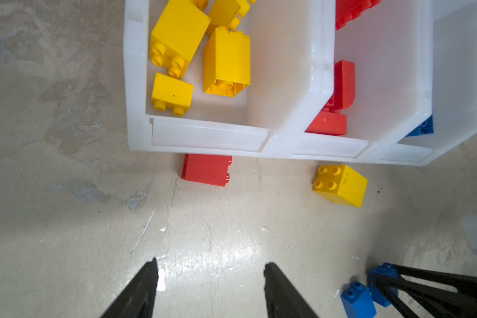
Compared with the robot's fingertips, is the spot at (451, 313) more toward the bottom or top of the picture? bottom
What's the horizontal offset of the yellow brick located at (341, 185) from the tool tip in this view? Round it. 13 cm to the right
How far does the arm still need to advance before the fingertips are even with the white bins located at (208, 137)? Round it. ~7 cm
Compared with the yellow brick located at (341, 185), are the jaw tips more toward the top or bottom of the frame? bottom
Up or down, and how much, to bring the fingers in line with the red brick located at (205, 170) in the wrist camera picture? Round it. 1 cm up
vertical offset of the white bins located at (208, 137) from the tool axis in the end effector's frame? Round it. 4 cm up
